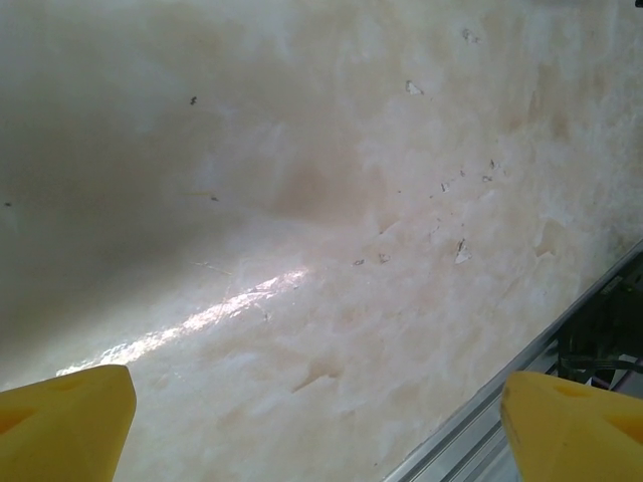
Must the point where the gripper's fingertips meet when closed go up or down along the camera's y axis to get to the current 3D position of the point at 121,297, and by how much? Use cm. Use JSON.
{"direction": "up", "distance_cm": 1.8}

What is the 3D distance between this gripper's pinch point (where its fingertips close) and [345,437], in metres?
0.115

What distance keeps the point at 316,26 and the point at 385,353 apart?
151 millimetres

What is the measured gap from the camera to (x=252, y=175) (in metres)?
0.143

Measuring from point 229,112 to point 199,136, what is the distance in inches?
0.54

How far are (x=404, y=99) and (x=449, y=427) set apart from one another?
0.195 m

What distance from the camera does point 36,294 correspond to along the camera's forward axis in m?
0.109

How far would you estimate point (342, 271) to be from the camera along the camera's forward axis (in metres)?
0.175

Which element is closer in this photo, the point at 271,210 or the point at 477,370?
the point at 271,210

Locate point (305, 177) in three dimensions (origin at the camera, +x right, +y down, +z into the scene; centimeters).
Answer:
(-0.4, -2.7, 15.7)

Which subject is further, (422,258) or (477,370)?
(477,370)

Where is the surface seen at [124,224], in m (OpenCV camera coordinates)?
(-0.058, -0.006, 0.120)

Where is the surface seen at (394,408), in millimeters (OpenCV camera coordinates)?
(42, 87, 210)

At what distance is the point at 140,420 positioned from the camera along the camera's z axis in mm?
132

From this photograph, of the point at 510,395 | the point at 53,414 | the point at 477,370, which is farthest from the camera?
the point at 477,370

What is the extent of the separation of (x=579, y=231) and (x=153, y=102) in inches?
13.11

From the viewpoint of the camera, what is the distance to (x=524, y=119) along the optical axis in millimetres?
247

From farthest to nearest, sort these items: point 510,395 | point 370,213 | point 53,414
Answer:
point 370,213
point 510,395
point 53,414

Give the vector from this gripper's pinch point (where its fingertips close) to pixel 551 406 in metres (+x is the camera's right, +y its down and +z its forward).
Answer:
(0.045, -0.003, -0.017)

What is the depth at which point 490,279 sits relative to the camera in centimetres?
24.9

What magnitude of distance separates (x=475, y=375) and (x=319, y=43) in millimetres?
218

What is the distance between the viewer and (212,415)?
0.147 m

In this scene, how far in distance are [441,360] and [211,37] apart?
0.659 feet

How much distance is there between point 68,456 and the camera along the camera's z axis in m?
0.072

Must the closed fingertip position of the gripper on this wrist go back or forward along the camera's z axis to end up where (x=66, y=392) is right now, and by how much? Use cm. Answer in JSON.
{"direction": "back", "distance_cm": 1.8}

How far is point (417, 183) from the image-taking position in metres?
0.196

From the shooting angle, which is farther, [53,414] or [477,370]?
[477,370]
